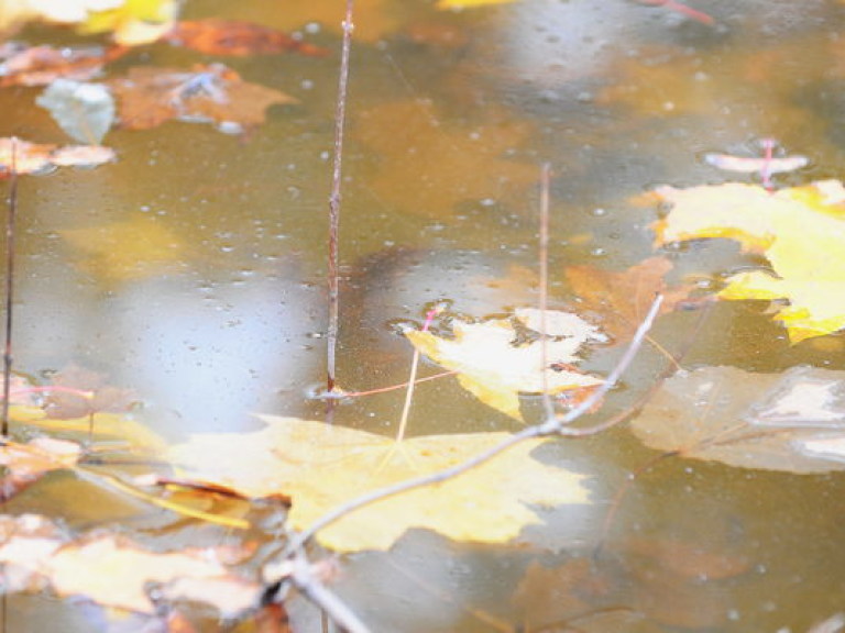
The distance from the camera to the yellow maple leaf seen at (375, 468) is 0.53 m.
Of the surface at (769, 95) and the thin branch seen at (491, 453), nearest the camera position is the thin branch seen at (491, 453).
Going straight from the yellow maple leaf seen at (375, 468) to the thin branch seen at (491, 453) covers 0.04 m.
The distance from the surface at (769, 95) to the surface at (62, 409) is 0.36 m.
Measured point to point, the surface at (147, 251) and the surface at (810, 400) are 0.25 m apart.
